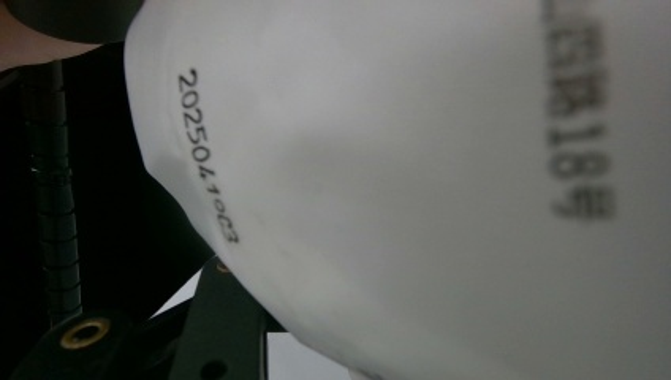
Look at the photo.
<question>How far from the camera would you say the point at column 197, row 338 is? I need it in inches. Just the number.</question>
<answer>2.6</answer>
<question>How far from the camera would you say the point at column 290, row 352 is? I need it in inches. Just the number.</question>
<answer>8.6</answer>
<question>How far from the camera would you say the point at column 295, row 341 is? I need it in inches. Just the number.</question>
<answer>8.8</answer>
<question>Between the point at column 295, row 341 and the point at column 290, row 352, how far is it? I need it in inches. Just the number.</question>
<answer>0.3</answer>
